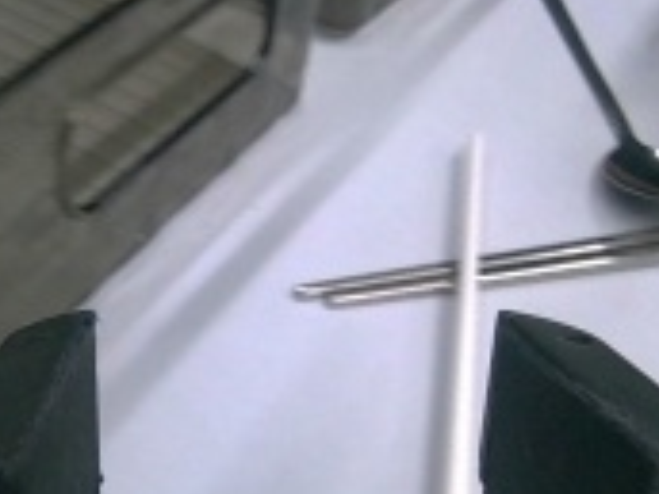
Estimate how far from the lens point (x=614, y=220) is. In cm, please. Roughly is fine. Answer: 27
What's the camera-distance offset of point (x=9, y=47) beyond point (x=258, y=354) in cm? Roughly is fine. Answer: 7
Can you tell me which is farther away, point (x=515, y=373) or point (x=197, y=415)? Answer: point (x=197, y=415)
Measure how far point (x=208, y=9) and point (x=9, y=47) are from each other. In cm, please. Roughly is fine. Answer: 11
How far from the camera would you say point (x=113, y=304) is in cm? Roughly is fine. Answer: 21
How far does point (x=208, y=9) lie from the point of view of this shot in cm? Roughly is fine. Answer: 19
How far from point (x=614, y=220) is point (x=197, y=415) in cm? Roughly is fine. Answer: 15
